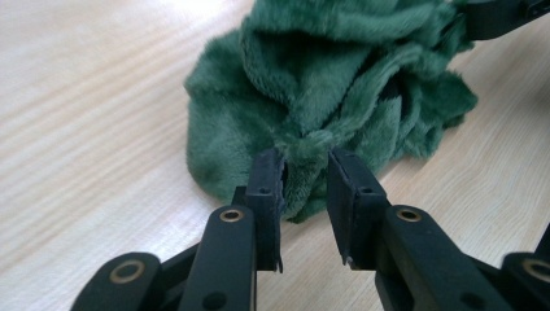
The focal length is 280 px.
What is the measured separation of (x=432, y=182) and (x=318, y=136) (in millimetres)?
114

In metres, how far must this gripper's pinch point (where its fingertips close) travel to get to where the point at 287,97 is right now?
0.035

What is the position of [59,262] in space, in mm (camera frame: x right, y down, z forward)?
(-103, 51, 132)

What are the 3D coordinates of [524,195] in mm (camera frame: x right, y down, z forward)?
(160, 25, 180)

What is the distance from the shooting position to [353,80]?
0.414ft

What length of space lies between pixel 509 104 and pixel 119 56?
282 mm

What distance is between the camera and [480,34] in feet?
0.484

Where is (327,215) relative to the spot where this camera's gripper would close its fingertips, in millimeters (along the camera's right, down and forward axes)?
(20, 26, 45)

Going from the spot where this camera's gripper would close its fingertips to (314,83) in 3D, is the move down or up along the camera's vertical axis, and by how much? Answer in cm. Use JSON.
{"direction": "up", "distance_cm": 3.8}

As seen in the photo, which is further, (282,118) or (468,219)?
(468,219)

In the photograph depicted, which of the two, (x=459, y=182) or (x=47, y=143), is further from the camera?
(x=459, y=182)

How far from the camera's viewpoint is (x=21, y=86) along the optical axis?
0.167m

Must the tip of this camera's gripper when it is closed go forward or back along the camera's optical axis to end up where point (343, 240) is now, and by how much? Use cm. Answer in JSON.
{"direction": "back", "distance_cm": 2.9}

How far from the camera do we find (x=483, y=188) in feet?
0.584

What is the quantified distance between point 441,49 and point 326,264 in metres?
0.128

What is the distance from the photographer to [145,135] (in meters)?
0.164

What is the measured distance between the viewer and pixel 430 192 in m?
0.172

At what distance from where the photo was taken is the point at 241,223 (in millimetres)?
67

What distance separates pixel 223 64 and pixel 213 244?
9.5 centimetres

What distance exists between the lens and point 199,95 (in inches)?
5.13

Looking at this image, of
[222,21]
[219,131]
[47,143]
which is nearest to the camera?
[219,131]

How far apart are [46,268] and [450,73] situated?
0.785 ft

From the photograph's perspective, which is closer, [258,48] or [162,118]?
[258,48]

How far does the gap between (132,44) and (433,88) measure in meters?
0.196

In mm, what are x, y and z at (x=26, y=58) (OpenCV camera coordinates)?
(-156, -61, 175)

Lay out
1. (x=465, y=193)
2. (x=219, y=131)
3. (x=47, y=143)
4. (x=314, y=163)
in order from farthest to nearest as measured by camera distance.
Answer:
(x=465, y=193), (x=47, y=143), (x=219, y=131), (x=314, y=163)

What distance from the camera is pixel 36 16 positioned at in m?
0.190
